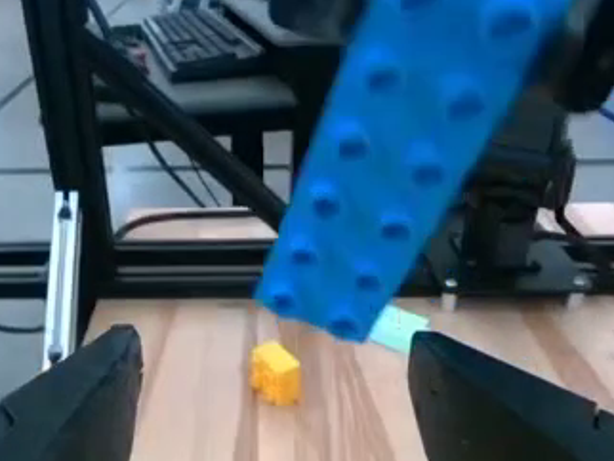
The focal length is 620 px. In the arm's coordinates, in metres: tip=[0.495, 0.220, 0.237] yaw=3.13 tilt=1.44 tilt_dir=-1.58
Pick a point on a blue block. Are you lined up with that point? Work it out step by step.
Blue block: pixel (466, 10)
Where the gripper would land if it went straight down: below the picture
Offset right in the picture ~ 0.034 m
Offset up in the picture ~ 0.022 m
Picture right, in the arm's axes = (cos(yaw), sin(yaw)) = (cos(3.13), sin(3.13)) = (-1.000, 0.012)
Picture up, in the arm's axes = (-sin(yaw), cos(yaw)) = (-0.012, -1.000)
Move = offset right * picture right + offset up * picture up = 0.034 * (-1.000, 0.012) + 0.022 * (-0.012, -1.000) = (-0.034, -0.022) m
Target = tip + move = (0.495, 0.220) + (-0.034, -0.022) = (0.461, 0.198) m
Distance to move = sqrt((-0.034)**2 + (-0.022)**2) = 0.040 m
Lined up (within 0.02 m)? 0.040 >= 0.02, so no
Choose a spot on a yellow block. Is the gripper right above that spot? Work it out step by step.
Yellow block: pixel (275, 366)
Where the gripper would land if it went straight down: below the picture
Offset right in the picture ~ 0.017 m
Offset up in the picture ~ 0.253 m
Picture right, in the arm's axes = (cos(yaw), sin(yaw)) = (cos(3.13), sin(3.13)) = (-1.000, 0.012)
Picture up, in the arm's axes = (-sin(yaw), cos(yaw)) = (-0.012, -1.000)
Move = offset right * picture right + offset up * picture up = 0.017 * (-1.000, 0.012) + 0.253 * (-0.012, -1.000) = (-0.020, -0.253) m
Target = tip + move = (0.495, 0.220) + (-0.020, -0.253) = (0.475, -0.033) m
Distance to move = sqrt((-0.020)**2 + (-0.253)**2) = 0.254 m
Lined up (within 0.02 m)? 0.254 >= 0.02, so no
